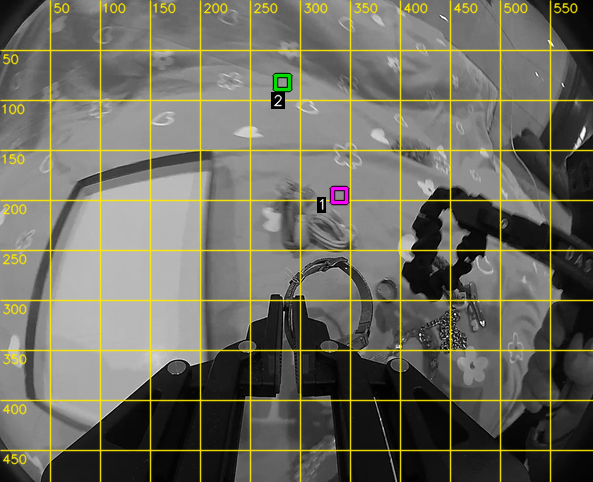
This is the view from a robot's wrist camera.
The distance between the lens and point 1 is 26.1 cm.
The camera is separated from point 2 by 35.8 cm.
